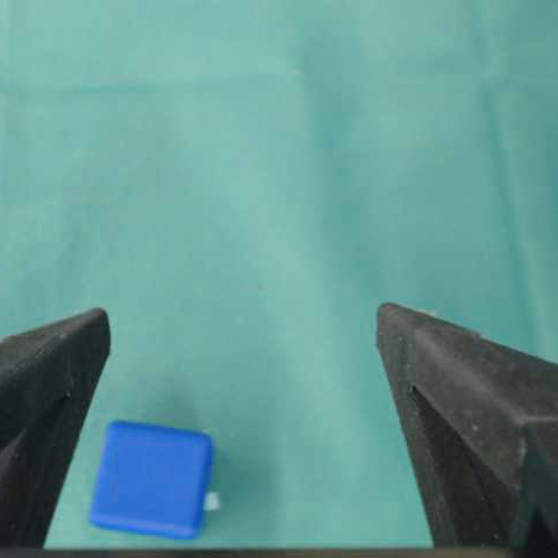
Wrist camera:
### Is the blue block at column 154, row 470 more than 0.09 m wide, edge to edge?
Nope

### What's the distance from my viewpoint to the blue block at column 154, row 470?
28.1 cm

